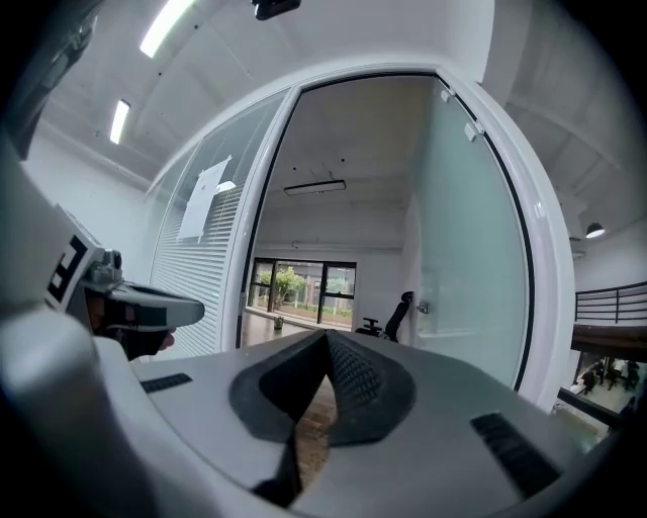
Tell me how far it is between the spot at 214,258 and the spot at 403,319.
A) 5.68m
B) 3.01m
B) 3.01m

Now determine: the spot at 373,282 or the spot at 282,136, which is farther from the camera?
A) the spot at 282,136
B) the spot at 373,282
B) the spot at 373,282

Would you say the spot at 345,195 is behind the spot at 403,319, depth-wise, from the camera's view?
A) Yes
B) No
A) Yes

